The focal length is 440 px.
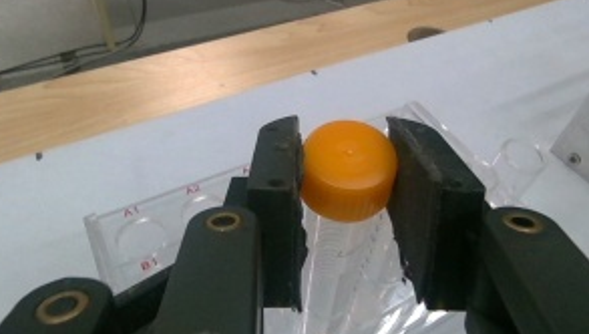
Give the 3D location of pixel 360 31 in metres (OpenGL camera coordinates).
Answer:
(0.066, 0.134, -0.425)

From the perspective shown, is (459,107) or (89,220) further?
(459,107)

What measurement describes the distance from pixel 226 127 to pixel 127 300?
23.4 cm

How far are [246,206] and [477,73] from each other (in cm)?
32.6

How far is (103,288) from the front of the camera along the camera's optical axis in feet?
0.204

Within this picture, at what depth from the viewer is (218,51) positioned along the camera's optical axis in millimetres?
390

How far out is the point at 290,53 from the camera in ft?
1.294

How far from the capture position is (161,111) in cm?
33.3

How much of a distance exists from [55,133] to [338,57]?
0.239m

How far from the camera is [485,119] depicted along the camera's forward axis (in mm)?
319

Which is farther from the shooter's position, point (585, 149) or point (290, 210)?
point (585, 149)

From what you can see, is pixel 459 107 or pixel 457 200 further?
pixel 459 107

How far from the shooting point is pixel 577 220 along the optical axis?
263mm

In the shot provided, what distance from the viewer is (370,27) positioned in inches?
17.01

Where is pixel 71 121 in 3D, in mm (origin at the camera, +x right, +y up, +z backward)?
(-164, 33, -320)

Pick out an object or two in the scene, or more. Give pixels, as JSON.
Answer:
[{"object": "orange-capped clear plastic tube", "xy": [348, 172]}]

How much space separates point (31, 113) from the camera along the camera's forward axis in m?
0.324

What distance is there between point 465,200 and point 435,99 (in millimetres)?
271
